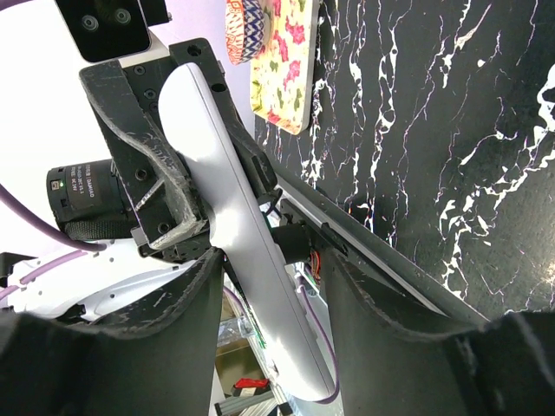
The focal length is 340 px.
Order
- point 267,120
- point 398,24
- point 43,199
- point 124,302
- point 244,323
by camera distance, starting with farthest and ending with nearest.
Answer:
point 244,323, point 43,199, point 267,120, point 124,302, point 398,24

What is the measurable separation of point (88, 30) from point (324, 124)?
1.074 feet

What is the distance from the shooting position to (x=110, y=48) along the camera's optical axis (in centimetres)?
19.8

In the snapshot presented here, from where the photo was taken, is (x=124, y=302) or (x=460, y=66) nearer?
(x=460, y=66)

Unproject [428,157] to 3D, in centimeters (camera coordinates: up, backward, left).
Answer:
(5.1, -31.6, -13.8)

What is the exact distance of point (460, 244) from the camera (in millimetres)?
299

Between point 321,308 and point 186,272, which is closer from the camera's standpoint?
point 186,272

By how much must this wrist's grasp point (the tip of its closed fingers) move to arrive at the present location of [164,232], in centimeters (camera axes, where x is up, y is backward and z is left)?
(0.9, -2.4, 5.8)

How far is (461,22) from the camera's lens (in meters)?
0.266

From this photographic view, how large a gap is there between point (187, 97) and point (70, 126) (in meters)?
0.604

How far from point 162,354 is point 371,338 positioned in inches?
1.70

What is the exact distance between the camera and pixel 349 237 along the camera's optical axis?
0.461 m

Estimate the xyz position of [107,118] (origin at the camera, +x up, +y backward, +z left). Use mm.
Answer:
(43, -157, 81)

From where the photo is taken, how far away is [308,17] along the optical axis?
0.450 m

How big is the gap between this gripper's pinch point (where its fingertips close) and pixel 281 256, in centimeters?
1.5

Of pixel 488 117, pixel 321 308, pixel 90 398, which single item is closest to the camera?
pixel 90 398

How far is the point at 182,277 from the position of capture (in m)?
0.105

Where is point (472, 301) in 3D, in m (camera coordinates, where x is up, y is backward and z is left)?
(-0.079, -0.297, -0.169)

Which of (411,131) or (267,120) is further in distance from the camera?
(267,120)

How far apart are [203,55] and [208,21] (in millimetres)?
514

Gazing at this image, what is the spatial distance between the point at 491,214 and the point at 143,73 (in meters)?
0.269

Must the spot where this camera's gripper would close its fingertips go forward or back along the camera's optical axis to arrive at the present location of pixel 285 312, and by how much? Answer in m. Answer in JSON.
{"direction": "back", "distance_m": 0.022}

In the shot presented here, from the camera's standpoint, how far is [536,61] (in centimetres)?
22.4

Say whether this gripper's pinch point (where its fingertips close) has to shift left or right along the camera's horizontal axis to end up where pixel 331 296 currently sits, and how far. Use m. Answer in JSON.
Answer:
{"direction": "right", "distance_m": 0.020}

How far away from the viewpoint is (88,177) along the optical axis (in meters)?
0.243

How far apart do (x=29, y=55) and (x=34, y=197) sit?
25.3cm

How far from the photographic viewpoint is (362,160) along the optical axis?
0.408 meters
